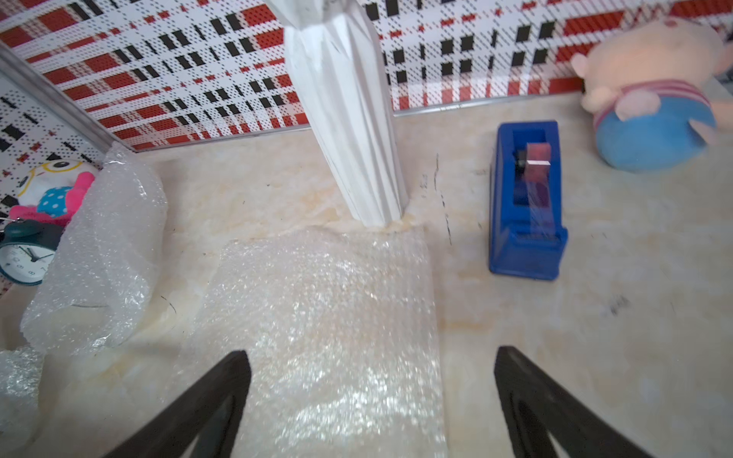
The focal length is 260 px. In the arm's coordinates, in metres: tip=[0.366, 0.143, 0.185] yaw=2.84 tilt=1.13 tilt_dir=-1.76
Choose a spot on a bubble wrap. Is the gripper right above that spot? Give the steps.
Bubble wrap: pixel (319, 299)
Going straight down, the gripper lands at: (417, 410)
Offset right in the image ≈ -0.106 m
Offset up in the image ≈ 0.104 m
Image right, in the arm's axes = (cos(yaw), sin(yaw)) = (cos(2.84), sin(2.84)) = (-0.955, 0.297)
Image up, in the arm's axes = (-sin(yaw), cos(yaw)) = (-0.297, -0.955)
Move = offset right * image right + offset up * image up = -0.106 * (-0.955, 0.297) + 0.104 * (-0.297, -0.955) = (0.070, -0.131) m
Target = tip + move = (0.366, 0.143) + (0.070, -0.131) = (0.436, 0.012) m
Length of the move = sqrt(0.070^2 + (-0.131)^2) = 0.149 m
Lined up (within 0.02 m)? 0.149 >= 0.02, so no
